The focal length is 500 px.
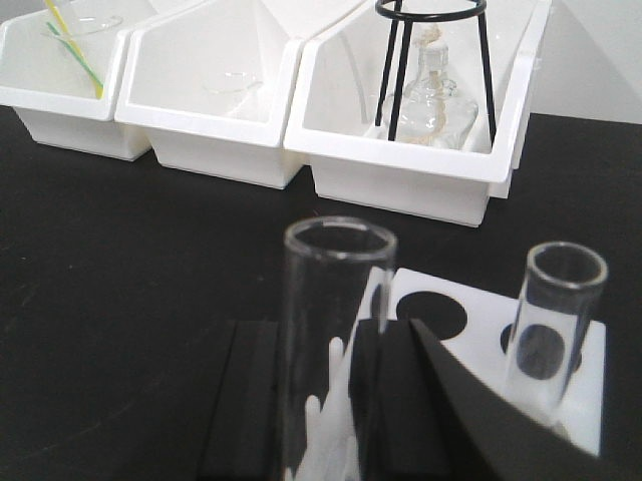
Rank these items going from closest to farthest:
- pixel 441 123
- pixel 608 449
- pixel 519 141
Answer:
pixel 608 449 → pixel 519 141 → pixel 441 123

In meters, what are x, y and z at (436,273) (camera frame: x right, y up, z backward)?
(0.075, -0.031, -0.324)

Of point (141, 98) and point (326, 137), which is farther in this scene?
point (141, 98)

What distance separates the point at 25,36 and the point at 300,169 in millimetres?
304

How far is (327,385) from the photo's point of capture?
0.100 m

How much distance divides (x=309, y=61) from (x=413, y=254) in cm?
15.8

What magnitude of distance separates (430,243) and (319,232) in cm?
25.8

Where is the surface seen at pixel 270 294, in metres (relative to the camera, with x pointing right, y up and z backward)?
(-0.033, -0.044, -0.317)

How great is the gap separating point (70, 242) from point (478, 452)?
0.374 m

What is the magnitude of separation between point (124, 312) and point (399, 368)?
0.831 ft

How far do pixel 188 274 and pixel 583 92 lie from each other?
405 millimetres

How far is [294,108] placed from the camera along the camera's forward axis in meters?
0.362

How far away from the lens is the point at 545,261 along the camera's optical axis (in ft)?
0.371

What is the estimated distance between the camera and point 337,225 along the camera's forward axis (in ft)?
0.353

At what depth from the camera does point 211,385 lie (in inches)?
3.67

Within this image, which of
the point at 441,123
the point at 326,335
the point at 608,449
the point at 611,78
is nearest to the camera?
the point at 326,335

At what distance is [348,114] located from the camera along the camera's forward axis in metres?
0.437

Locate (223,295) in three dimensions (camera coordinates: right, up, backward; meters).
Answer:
(-0.063, -0.045, -0.319)

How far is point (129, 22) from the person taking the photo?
0.581m

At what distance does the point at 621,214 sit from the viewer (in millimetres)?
366

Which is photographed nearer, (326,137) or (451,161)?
(451,161)

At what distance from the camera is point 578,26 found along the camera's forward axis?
453 mm

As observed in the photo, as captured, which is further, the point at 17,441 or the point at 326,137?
the point at 326,137
